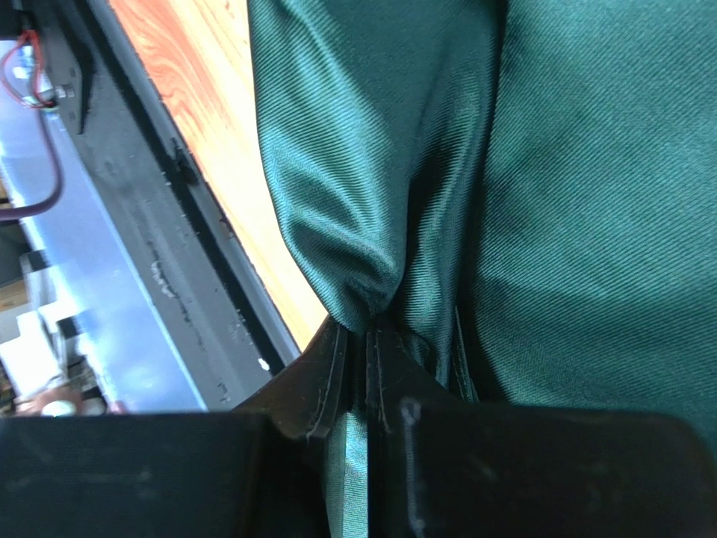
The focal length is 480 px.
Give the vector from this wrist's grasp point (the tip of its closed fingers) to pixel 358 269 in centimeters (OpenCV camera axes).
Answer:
(0.1, -1.7, -2.6)

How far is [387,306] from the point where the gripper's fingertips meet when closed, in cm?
2.3

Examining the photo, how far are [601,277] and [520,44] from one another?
0.173 feet

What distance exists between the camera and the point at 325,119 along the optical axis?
111 millimetres

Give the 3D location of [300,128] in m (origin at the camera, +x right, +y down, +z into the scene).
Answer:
(-0.014, -0.033, 0.115)

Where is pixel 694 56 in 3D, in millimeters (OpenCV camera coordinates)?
(57, -36, 81)

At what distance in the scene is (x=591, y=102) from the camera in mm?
95

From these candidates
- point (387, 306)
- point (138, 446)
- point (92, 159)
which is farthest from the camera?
point (92, 159)

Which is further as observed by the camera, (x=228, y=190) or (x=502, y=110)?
(x=228, y=190)

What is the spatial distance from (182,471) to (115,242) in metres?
0.39

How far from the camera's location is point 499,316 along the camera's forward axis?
12.6 cm

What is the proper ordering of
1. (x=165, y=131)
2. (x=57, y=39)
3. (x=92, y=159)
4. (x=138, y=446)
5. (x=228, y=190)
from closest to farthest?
(x=138, y=446), (x=228, y=190), (x=165, y=131), (x=57, y=39), (x=92, y=159)

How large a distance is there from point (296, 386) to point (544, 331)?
0.06 metres

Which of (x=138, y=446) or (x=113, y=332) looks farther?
(x=113, y=332)

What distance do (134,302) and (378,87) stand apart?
357mm

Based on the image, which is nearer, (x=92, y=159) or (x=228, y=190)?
(x=228, y=190)

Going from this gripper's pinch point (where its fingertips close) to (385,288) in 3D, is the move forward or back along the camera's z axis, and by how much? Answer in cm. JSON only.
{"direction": "back", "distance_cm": 2.5}

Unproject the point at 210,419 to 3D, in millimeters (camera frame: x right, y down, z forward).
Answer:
(-10, 11, 34)

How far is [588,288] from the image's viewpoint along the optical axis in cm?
10.6

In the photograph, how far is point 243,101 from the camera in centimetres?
18.6

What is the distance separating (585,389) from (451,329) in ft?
0.12

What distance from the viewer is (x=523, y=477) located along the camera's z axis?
0.101 feet

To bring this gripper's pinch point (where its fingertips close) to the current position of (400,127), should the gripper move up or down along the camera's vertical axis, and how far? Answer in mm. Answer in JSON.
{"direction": "up", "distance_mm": 48}

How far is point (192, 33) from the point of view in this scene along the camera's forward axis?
0.645ft

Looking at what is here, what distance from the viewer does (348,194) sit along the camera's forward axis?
0.379ft

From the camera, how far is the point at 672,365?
99 mm

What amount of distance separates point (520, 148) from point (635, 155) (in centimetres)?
2.5
